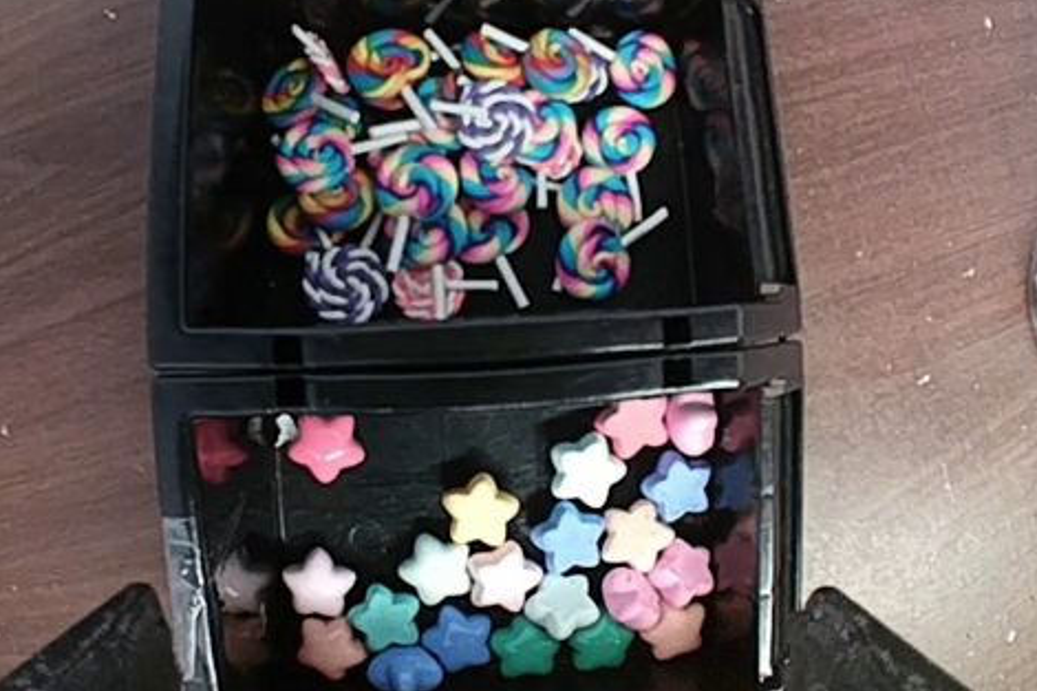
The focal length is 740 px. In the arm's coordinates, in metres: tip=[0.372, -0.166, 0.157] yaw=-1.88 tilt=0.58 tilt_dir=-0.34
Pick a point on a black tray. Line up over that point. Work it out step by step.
Black tray: at (482, 438)
Spot straight below the gripper: (472, 492)
Offset right in the image ≈ 0.003 m
Offset up in the image ≈ 0.016 m
Image right, in the arm's axes = (cos(yaw), sin(yaw)) = (cos(-1.88), sin(-1.88)) = (-0.304, -0.953)
Image up, in the arm's axes = (-sin(yaw), cos(yaw)) = (0.953, -0.304)
Move = offset right · image right + offset up · image up = 0.003 · (-0.304, -0.953) + 0.016 · (0.953, -0.304) = (0.014, -0.008) m
New position = tip + move = (0.372, -0.166) + (0.014, -0.008) = (0.386, -0.174) m
Length of the move = √(0.014² + (-0.008)²) = 0.016 m
Already lined up (within 0.02 m)? 0.016 < 0.02, so yes
